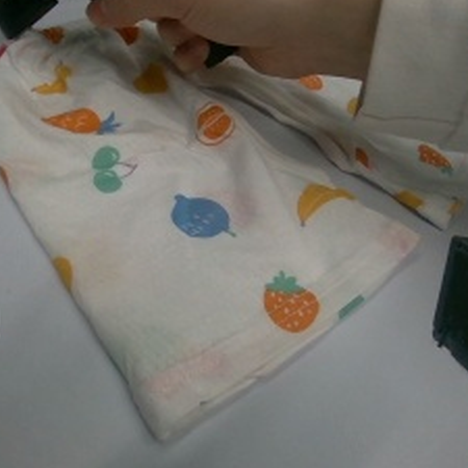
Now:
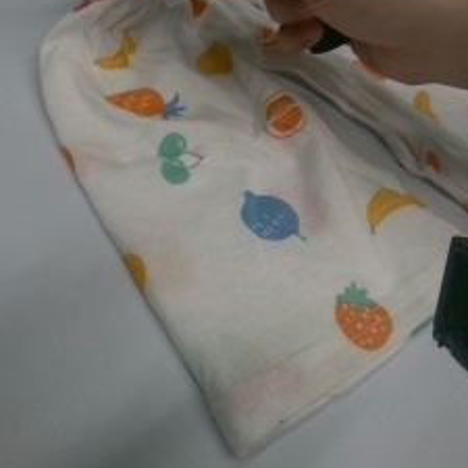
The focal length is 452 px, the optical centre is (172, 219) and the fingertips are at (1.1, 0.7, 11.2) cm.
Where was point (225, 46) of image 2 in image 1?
[159, 67]
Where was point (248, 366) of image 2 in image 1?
[172, 354]
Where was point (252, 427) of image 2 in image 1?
[172, 410]
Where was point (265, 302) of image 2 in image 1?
[192, 294]
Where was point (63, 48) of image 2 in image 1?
[0, 79]
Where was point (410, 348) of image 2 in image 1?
[340, 329]
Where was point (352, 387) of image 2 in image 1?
[279, 368]
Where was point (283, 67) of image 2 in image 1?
[219, 83]
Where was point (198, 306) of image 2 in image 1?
[124, 302]
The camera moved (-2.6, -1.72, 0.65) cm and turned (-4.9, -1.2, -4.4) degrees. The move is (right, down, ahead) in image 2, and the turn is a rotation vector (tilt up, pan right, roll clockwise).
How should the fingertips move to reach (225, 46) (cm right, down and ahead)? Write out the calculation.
Same point in image 1: (159, 67)
Lens distortion: small
Without the rotation = (159, 67) rotated by (4.9, 1.2, 4.4) degrees = (182, 22)
Shift in x = 182 − 225 = -43 px
Pixels from centre = 182 − 172 = 10 px
Depth = (focal length × move right − pixels from centre × move ahead) ÷ shift = (452 × (-2.6) − 10 × 0.65) ÷ (-43) = (-1175.2 − 6.5) ÷ (-43) = -1181.7 ÷ (-43) = 27.5 cm
Right of the camera = (x − centre x) × depth ÷ focal length = (225 − 172) × 27.5 ÷ 452 = 3.2 cm
Down from the camera = (y − centre y) × depth ÷ focal length = (46 − 219) × 27.5 ÷ 452 = -10.5 cm
Offset = (right, down, depth) − fingertips = (3.2, -10.5, 27.5) − (1.1, 0.7, 11.2) = (2.1, -11.2, 16.3) cm
Between the fingers? no
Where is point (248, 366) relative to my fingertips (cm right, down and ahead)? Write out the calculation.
Same point in image 1: (172, 354)
Lens distortion: small
Without the rotation = (172, 354) rotated by (4.9, 1.2, 4.4) degrees = (173, 313)
Shift in x = 173 − 248 = -75 px
Pixels from centre = 173 − 172 = 1 px
Depth = (focal length × move right − pixels from centre × move ahead) ÷ shift = (452 × (-2.6) − 1 × 0.65) ÷ (-75) = (-1175.2 − 0.65) ÷ (-75) = -1175.85 ÷ (-75) = 15.7 cm
Right of the camera = (x − centre x) × depth ÷ focal length = (248 − 172) × 15.7 ÷ 452 = 2.6 cm
Down from the camera = (y − centre y) × depth ÷ focal length = (366 − 219) × 15.7 ÷ 452 = 5.1 cm
Offset = (right, down, depth) − fingertips = (2.6, 5.1, 15.7) − (1.1, 0.7, 11.2) = (1.5, 4.4, 4.5) cm
Between the fingers? no
